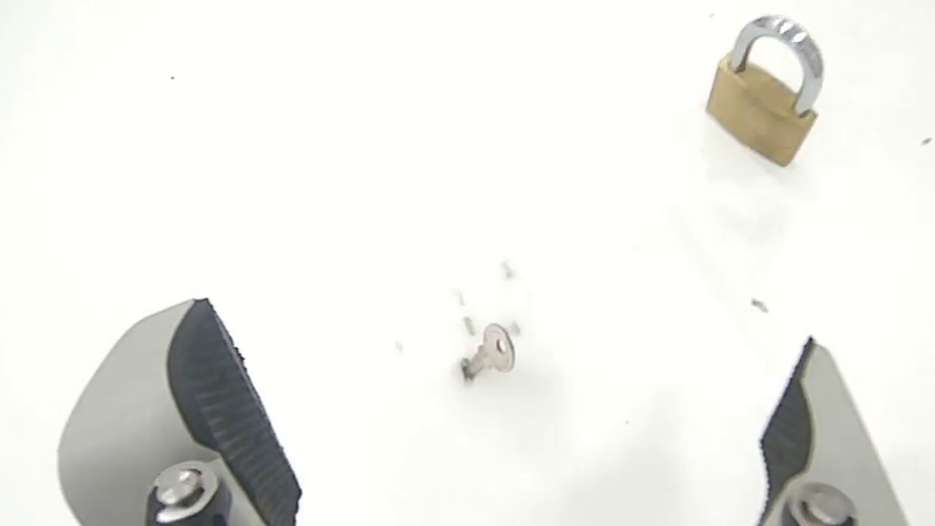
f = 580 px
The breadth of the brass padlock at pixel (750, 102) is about 4.0cm.
